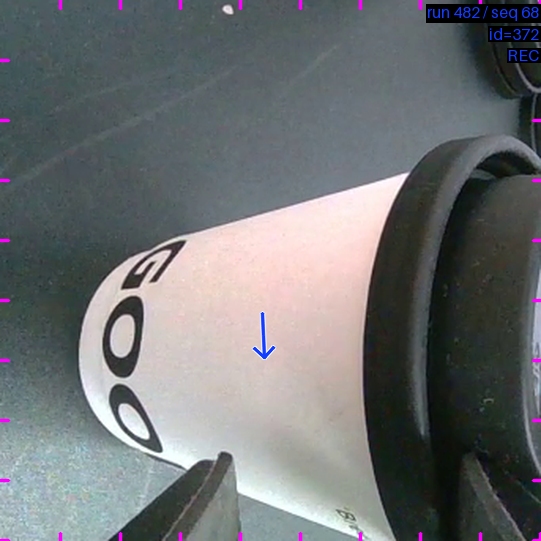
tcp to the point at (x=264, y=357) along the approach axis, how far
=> ~2.1 centimeters
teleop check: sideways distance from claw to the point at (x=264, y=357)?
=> 1.5 centimeters left
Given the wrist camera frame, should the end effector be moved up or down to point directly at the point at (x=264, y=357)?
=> up
